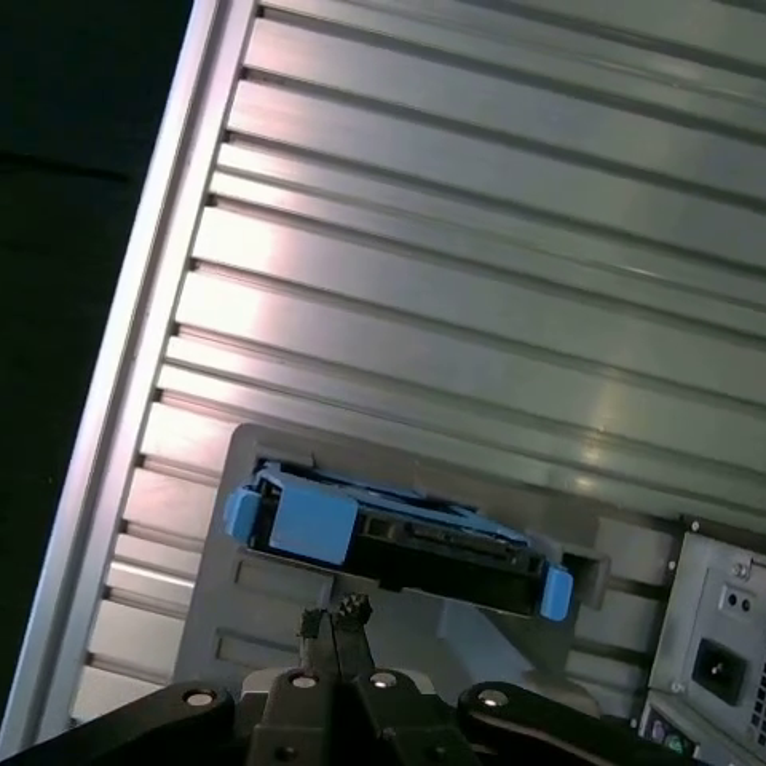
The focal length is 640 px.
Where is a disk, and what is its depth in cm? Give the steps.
Pixel: (398, 535)
Opposite edges: (232, 499), (575, 587)
Size in pixels = √((575 − 232)² + (587 − 499)²) = 354 px
Actual size ≈ 11.5 cm
Distance = focal length × actual size / size in pixels = 640 × 11.5 / 354 = 20.8 cm
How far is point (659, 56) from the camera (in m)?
0.372
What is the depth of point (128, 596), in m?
0.371
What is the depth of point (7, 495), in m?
1.172
